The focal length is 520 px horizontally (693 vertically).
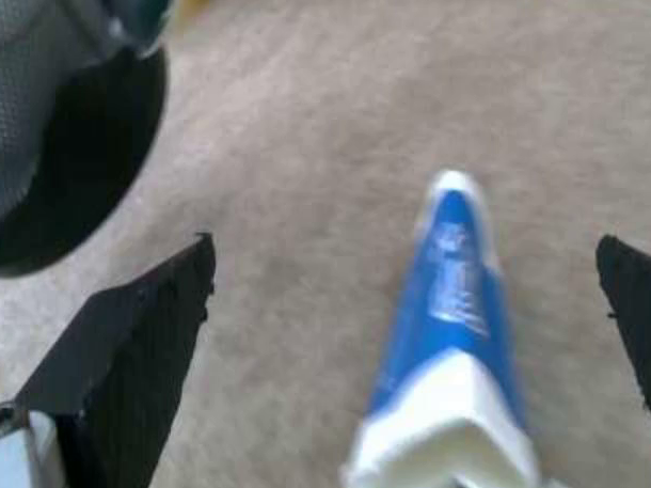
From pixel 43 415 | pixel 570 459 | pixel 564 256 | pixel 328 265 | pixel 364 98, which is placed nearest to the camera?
pixel 43 415

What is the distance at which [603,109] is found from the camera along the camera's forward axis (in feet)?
1.177

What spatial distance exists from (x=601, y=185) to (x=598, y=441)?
0.142 metres

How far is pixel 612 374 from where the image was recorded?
0.243m

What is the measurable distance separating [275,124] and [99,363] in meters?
0.498

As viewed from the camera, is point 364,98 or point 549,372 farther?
point 364,98

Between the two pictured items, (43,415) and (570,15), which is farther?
(570,15)

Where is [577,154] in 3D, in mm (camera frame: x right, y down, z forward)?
(173, -46, 344)

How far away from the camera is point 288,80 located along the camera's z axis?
0.632 meters

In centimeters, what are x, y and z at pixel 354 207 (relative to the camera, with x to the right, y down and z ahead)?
(2.4, -2.2, 42.0)

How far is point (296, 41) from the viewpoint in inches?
27.66

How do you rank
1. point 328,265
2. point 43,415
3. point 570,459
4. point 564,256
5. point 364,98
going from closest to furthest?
point 43,415
point 570,459
point 564,256
point 328,265
point 364,98

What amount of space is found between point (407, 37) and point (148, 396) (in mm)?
524

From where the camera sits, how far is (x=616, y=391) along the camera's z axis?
0.779 feet

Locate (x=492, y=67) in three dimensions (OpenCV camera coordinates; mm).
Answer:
(150, -118, 458)

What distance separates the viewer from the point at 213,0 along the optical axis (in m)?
0.962

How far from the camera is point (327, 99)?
56.1cm

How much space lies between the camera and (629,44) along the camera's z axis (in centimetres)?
39.0

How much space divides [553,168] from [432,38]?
238 mm

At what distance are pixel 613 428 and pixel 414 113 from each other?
28.8 centimetres

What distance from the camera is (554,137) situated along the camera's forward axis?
366mm

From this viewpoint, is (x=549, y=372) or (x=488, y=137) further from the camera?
(x=488, y=137)

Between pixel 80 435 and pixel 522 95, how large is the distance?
404 mm
